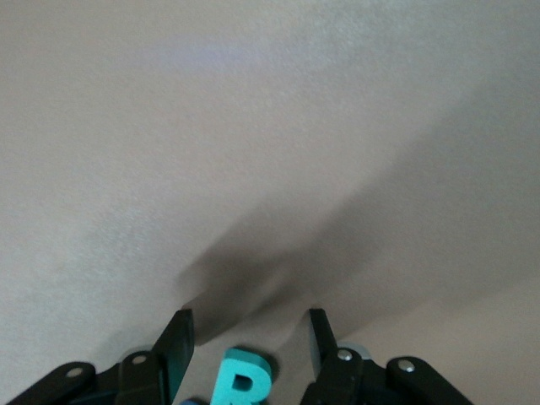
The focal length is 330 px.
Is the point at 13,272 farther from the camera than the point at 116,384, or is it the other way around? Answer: point at 13,272
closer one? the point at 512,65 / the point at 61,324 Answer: point at 512,65
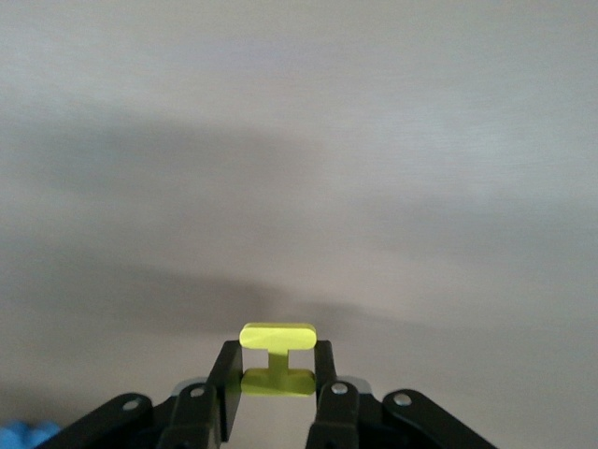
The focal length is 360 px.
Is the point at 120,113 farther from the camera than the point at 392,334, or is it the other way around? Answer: point at 392,334
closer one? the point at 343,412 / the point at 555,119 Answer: point at 343,412
